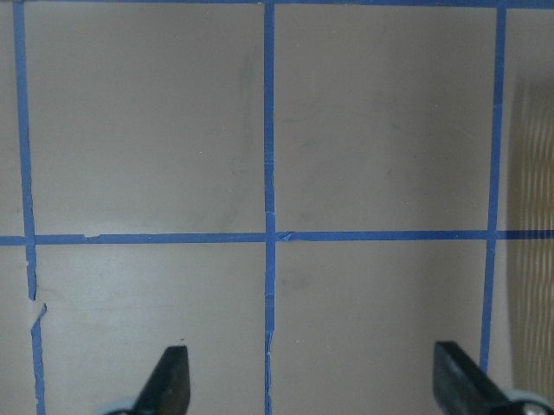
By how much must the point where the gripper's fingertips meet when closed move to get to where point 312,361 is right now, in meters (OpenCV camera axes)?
(0.025, 0.112, 0.282)

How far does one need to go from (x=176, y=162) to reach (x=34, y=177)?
5.61 inches

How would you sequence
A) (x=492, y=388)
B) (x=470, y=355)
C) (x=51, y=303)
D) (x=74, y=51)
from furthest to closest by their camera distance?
(x=470, y=355) > (x=51, y=303) > (x=74, y=51) > (x=492, y=388)

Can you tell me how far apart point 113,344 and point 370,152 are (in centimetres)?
33.8

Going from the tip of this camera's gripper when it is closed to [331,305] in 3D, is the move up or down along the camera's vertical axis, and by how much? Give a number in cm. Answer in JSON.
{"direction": "down", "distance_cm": 4.9}

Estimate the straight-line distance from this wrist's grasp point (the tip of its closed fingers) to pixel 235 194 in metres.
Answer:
0.271

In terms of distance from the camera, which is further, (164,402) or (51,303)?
(51,303)

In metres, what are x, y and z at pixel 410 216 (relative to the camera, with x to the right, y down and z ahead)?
(0.140, 0.010, 0.427)

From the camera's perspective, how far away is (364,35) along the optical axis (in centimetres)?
40.2

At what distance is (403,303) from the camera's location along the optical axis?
439 millimetres

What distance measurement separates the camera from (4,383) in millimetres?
428

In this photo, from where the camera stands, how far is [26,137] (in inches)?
15.65

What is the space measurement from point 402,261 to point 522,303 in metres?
0.146

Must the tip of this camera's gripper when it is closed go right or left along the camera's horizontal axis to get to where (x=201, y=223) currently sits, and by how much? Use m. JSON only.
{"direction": "left", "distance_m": 0.092}

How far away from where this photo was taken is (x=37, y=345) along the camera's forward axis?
16.68 inches

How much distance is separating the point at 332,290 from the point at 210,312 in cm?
13.3

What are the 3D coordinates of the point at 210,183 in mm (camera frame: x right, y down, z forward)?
(-70, -24, 413)

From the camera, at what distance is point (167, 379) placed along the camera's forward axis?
0.394 ft

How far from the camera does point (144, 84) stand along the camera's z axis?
397 mm

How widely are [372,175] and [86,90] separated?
0.299m

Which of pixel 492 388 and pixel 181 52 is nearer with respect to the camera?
pixel 492 388

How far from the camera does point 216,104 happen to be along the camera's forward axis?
0.403 m

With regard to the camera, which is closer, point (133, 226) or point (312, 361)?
point (133, 226)

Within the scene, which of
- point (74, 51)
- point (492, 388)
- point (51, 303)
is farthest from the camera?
point (51, 303)

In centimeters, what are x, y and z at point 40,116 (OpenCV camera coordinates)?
(-23.5, -9.0, 39.6)

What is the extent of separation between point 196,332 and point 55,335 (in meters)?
0.148

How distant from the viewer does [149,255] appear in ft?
1.374
